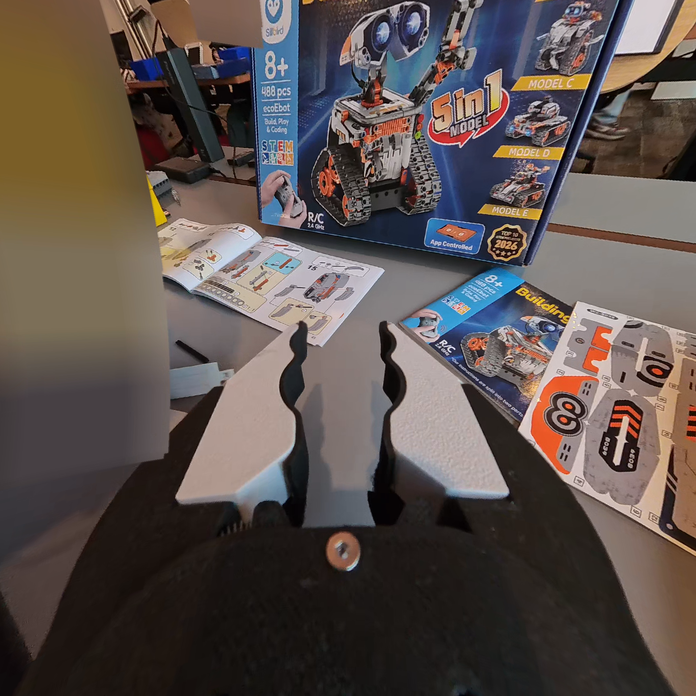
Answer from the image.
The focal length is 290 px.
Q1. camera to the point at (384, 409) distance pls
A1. About 21.3 cm.

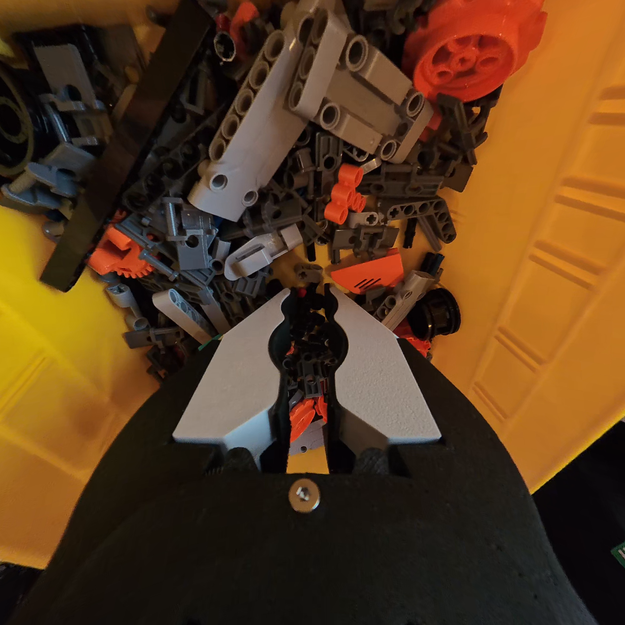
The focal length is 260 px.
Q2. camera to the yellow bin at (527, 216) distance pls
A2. About 10.6 cm.

